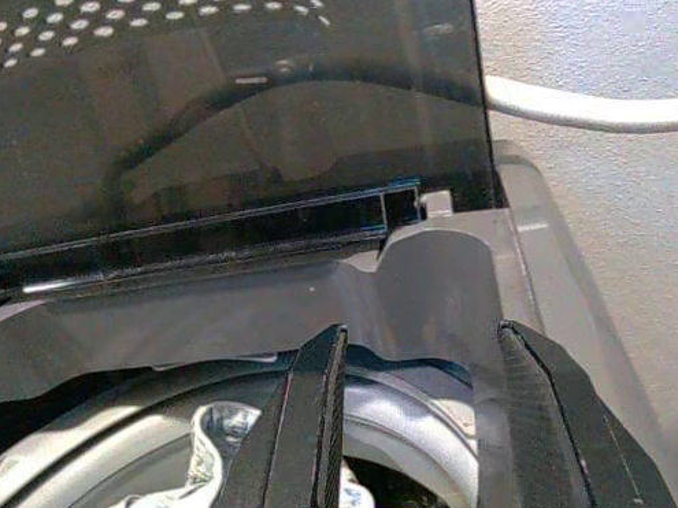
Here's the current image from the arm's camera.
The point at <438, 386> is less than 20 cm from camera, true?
nope
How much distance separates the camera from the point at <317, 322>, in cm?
Estimated at 36.4 cm.
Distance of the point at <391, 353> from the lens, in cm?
Roughly 35.0 cm.
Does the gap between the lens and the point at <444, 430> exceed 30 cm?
yep
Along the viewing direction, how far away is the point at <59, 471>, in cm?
That's 43.4 cm.
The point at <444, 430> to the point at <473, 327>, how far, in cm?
About 11.9 cm.
